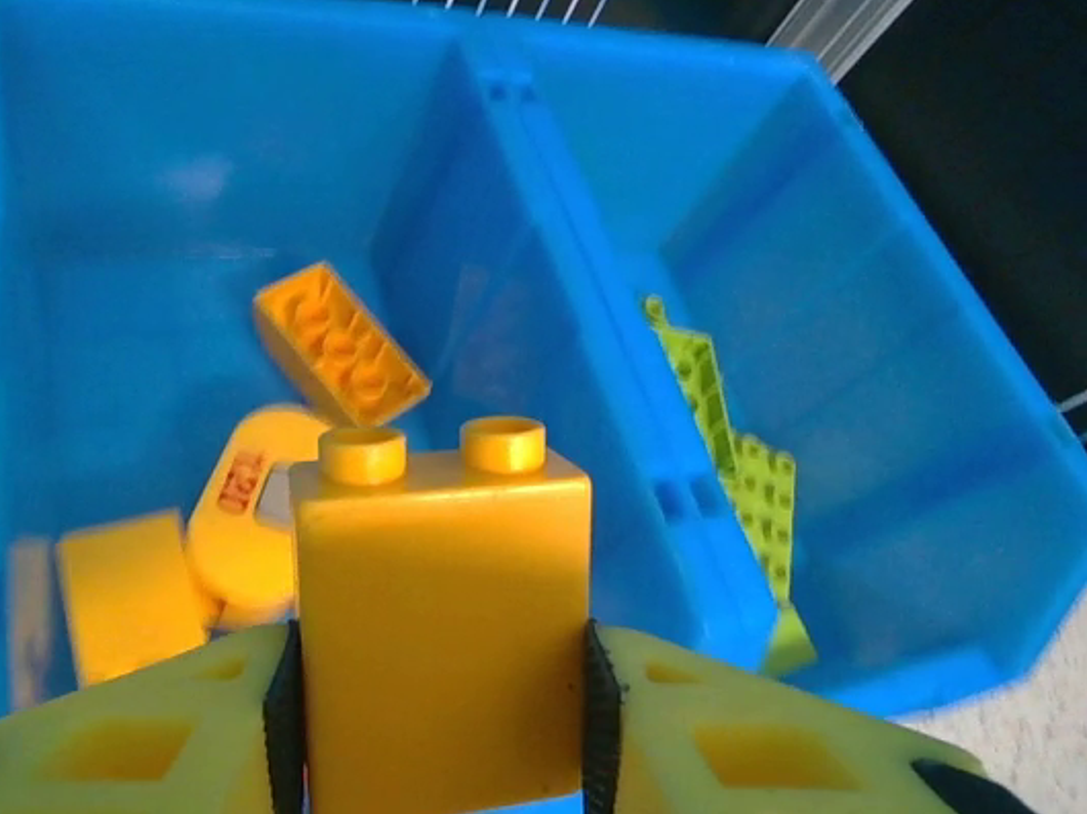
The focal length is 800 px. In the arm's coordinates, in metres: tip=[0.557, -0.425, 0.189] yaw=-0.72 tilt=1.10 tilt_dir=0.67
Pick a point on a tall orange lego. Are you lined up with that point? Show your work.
Tall orange lego: pixel (441, 638)
Where the gripper would land if it went straight down: (443, 671)
Gap right in the picture ≈ -0.003 m
Gap up in the picture ≈ 0.001 m
Picture right, in the arm's axes = (cos(yaw), sin(yaw)) = (cos(-0.72), sin(-0.72)) = (0.752, -0.659)
Picture up, in the arm's axes = (-sin(yaw), cos(yaw)) = (0.659, 0.752)
Move = gap right × picture right + gap up × picture up = -0.003 × (0.752, -0.659) + 0.001 × (0.659, 0.752) = (-0.002, 0.003) m
Goal = tip + move = (0.557, -0.425) + (-0.002, 0.003) = (0.555, -0.422) m
Length of the move = √((-0.002)² + 0.003²) = 0.004 m
Lined up (within 0.02 m)? 0.004 < 0.02, so yes
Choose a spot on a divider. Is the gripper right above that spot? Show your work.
Divider: pixel (567, 277)
Where the gripper would land if it went straight down: (443, 671)
Gap right in the picture ≈ 0.052 m
Gap up in the picture ≈ 0.120 m
Picture right, in the arm's axes = (cos(yaw), sin(yaw)) = (cos(-0.72), sin(-0.72)) = (0.752, -0.659)
Picture up, in the arm's axes = (-sin(yaw), cos(yaw)) = (0.659, 0.752)
Move = gap right × picture right + gap up × picture up = 0.052 × (0.752, -0.659) + 0.120 × (0.659, 0.752) = (0.118, 0.056) m
Goal = tip + move = (0.557, -0.425) + (0.118, 0.056) = (0.675, -0.369) m
Length of the move = √(0.118² + 0.056²) = 0.131 m
Lined up (within 0.02 m)? 0.131 ≥ 0.02, so no
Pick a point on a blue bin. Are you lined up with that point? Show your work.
Blue bin: pixel (146, 134)
Where the gripper would land if it went straight down: (443, 671)
Gap right in the picture ≈ -0.067 m
Gap up in the picture ≈ 0.182 m
Picture right, in the arm's axes = (cos(yaw), sin(yaw)) = (cos(-0.72), sin(-0.72)) = (0.752, -0.659)
Picture up, in the arm's axes = (-sin(yaw), cos(yaw)) = (0.659, 0.752)
Move = gap right × picture right + gap up × picture up = -0.067 × (0.752, -0.659) + 0.182 × (0.659, 0.752) = (0.070, 0.181) m
Goal = tip + move = (0.557, -0.425) + (0.070, 0.181) = (0.627, -0.244) m
Length of the move = √(0.070² + 0.181²) = 0.194 m
Lined up (within 0.02 m)? 0.194 ≥ 0.02, so no
